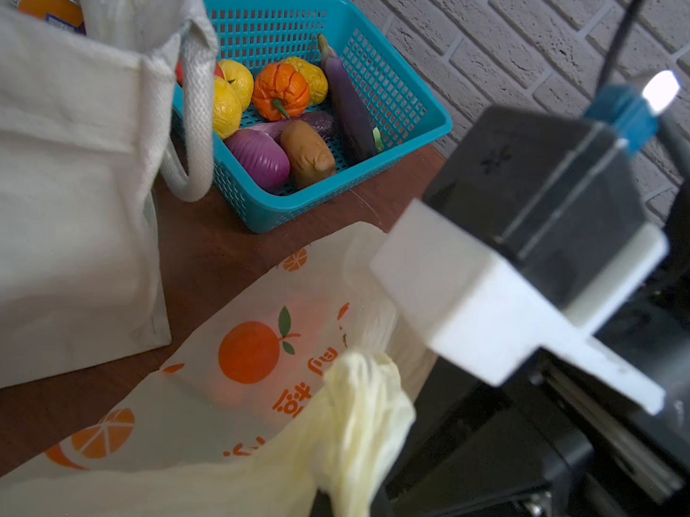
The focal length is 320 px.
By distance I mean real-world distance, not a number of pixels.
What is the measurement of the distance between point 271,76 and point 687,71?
1.880 feet

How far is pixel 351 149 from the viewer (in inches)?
18.63

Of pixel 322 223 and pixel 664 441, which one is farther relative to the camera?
pixel 322 223

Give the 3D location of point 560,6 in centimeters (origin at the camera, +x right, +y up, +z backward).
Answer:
(31.6, 34.3, -47.1)

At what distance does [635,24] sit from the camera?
443 mm

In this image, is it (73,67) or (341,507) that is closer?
(341,507)

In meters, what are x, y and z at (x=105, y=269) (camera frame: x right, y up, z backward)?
(-0.124, -0.005, -0.167)

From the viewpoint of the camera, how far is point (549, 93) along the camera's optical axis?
21.11 inches

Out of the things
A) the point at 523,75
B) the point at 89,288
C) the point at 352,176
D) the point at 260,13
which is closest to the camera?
the point at 89,288

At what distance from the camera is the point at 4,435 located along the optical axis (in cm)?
22.0

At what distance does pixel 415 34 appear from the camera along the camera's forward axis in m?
0.584

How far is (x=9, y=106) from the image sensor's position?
9.7 centimetres

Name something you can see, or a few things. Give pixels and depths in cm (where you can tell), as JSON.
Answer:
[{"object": "orange soda can", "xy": [47, 2], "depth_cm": 26.2}, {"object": "bag wall", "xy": [243, 387]}, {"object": "cream canvas tote", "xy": [28, 171], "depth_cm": 11.9}]

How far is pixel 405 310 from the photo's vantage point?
0.222ft

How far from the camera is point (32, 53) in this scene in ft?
0.287

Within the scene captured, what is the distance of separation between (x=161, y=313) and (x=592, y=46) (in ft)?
2.175

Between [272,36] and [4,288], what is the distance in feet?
1.404

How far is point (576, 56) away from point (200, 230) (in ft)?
1.945
